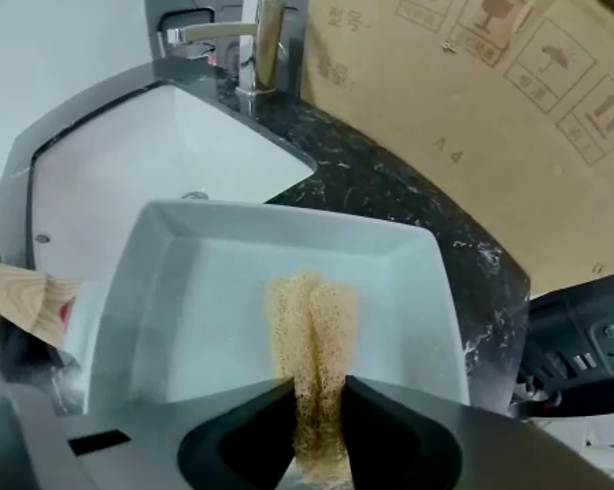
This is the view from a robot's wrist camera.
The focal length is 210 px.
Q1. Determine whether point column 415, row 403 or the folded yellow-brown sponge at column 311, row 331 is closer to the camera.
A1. Point column 415, row 403.

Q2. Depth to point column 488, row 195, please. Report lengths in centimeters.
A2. 19.1 cm.

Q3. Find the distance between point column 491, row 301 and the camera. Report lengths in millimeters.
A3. 159 mm.

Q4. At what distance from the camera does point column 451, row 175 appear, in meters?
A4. 0.217 m.

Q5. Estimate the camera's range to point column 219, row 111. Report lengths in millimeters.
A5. 290 mm.

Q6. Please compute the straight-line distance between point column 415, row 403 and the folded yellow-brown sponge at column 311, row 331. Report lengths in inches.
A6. 2.2 in.

